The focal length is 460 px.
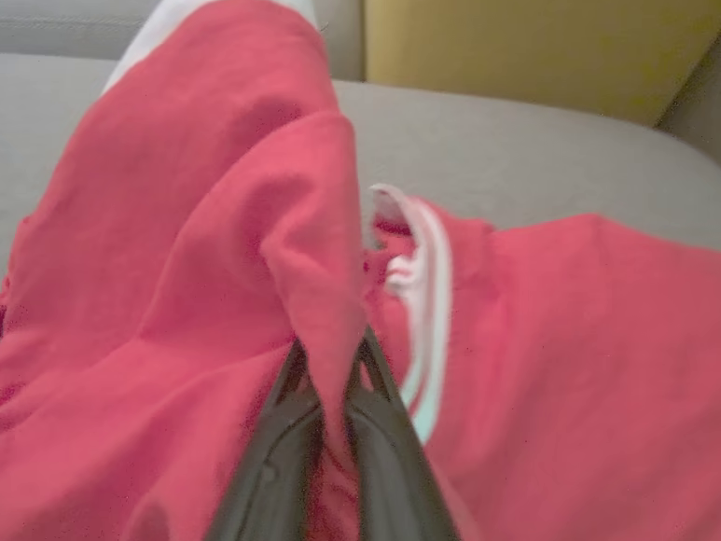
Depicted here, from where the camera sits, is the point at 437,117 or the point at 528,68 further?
the point at 528,68

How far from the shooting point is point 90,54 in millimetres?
457

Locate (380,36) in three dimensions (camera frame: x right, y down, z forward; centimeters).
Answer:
(1.9, -23.5, 47.7)

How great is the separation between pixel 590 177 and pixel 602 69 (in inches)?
6.77

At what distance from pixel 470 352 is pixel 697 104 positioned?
438 millimetres

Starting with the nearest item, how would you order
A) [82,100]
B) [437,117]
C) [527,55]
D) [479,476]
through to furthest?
[479,476], [82,100], [437,117], [527,55]

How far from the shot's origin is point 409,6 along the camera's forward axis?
0.421 m

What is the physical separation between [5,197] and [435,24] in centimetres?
36.2

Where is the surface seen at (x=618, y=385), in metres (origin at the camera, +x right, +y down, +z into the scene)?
(0.105, 0.047, 0.190)

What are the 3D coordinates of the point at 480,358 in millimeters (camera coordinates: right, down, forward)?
(49, 36, 191)

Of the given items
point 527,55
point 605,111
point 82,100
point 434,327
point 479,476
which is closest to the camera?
point 479,476

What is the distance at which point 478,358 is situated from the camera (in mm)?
191

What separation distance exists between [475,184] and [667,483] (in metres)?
0.190

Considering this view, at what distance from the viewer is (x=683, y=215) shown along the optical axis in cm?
31.8

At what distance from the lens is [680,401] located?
7.45 inches

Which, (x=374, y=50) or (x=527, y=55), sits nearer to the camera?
(x=527, y=55)

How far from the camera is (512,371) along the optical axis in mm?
185

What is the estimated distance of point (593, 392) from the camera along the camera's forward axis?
189 millimetres

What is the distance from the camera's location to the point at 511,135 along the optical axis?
0.363 metres

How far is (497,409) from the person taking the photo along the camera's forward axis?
179mm

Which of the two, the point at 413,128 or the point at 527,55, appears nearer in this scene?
the point at 413,128

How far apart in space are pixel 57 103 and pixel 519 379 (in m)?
0.332

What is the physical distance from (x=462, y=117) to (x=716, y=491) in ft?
0.954
